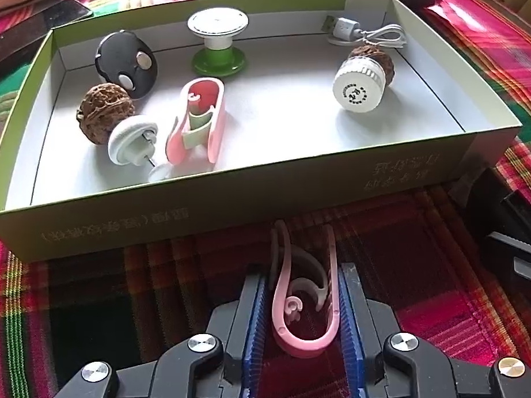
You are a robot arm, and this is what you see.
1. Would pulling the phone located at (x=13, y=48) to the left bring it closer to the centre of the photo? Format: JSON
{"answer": "no"}
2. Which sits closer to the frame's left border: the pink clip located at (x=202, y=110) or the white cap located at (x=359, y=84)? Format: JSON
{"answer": "the pink clip"}
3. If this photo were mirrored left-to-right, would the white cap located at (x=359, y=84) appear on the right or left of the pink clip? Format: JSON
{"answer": "left"}
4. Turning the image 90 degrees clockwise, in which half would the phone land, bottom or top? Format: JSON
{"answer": "top"}
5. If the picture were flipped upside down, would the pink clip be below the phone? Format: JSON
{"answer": "no"}
